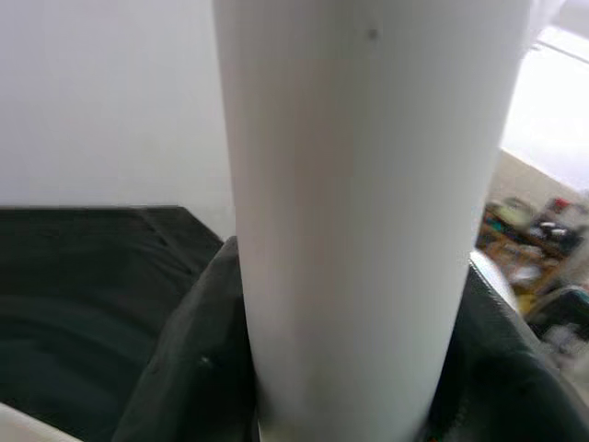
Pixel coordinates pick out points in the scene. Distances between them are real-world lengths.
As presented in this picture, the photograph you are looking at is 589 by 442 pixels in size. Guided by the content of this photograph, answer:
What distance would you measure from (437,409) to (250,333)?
3.5cm

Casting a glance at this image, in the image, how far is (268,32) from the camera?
4.5 cm

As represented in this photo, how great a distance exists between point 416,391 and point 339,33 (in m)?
0.053

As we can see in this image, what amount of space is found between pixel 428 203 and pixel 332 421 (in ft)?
0.122

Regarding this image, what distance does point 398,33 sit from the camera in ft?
0.141

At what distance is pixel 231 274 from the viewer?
2.70 inches

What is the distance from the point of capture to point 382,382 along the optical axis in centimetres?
5.7

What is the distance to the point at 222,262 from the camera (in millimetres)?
72

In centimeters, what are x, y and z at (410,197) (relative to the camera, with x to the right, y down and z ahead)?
(1.6, -0.3, 5.2)

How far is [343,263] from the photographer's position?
0.055 m

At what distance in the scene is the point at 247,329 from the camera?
0.062 metres

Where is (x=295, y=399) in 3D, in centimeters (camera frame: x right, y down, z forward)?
(0.0, 2.9, 5.9)

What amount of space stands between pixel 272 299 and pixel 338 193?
20mm

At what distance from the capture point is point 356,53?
4.4 centimetres
